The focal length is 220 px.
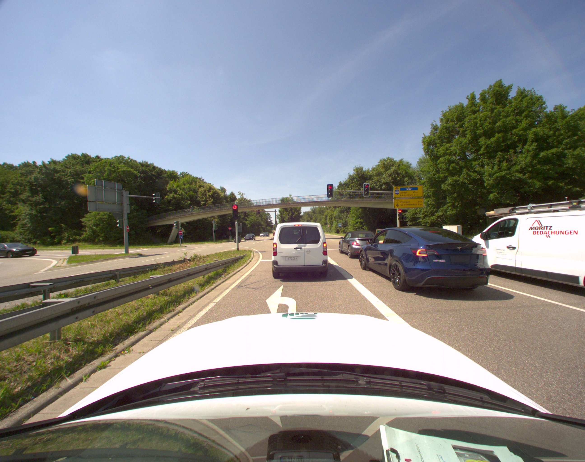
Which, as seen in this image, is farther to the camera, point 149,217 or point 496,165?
point 149,217

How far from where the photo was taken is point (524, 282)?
6.04 m

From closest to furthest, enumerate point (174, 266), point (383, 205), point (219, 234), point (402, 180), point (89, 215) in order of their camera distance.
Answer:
point (174, 266), point (383, 205), point (402, 180), point (89, 215), point (219, 234)

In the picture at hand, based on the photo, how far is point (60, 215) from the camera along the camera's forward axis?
45340 millimetres

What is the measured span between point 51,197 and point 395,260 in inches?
2633

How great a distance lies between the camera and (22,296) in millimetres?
4546

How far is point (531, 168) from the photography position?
16.3 metres

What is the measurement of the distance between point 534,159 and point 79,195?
70.6 metres

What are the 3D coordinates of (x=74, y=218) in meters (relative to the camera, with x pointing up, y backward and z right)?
(2.27, -47.15, -47.91)

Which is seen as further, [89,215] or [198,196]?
[198,196]

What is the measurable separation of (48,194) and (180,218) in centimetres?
2727

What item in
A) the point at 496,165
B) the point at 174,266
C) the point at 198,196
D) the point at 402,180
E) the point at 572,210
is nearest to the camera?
the point at 572,210

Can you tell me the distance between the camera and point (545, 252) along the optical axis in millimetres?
5398

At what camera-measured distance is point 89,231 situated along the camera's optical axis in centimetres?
4371

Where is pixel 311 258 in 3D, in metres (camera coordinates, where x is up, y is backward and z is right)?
(-0.88, -6.72, 0.46)

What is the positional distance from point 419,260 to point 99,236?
186 feet

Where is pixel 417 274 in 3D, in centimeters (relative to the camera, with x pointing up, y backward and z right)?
(-98, -485, 269)

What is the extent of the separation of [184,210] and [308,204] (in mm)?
33454

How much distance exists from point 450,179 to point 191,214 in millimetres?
42531

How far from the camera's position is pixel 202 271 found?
6478mm

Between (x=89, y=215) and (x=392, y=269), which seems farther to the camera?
(x=89, y=215)

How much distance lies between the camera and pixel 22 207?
157ft

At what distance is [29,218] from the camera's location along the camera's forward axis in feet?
142
